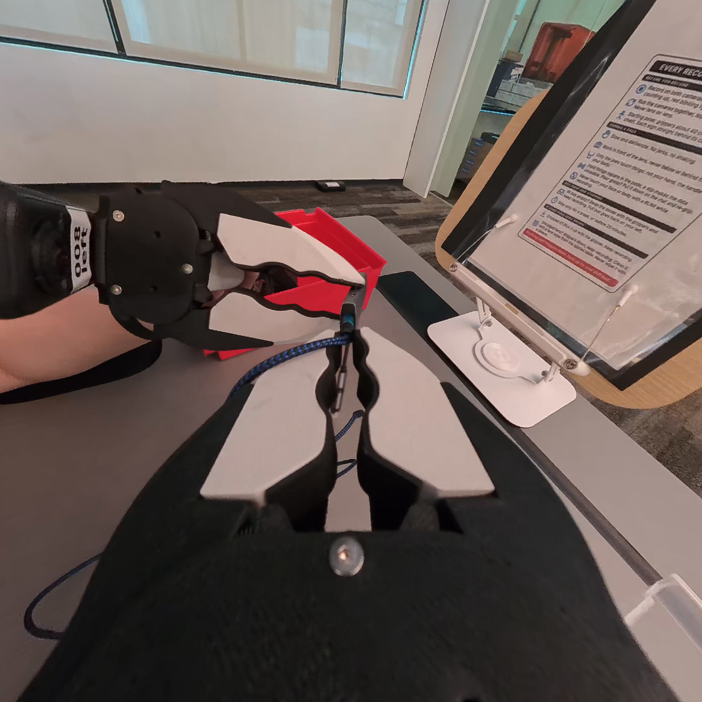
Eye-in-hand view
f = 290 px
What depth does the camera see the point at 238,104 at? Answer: It's 7.3 feet away.
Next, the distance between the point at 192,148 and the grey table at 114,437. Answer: Estimated: 9.0 feet.
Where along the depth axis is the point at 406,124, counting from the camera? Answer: Approximately 9.8 feet.
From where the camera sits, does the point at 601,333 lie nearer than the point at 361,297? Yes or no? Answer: no
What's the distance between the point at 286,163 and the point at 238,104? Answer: The distance is about 1.8 feet.
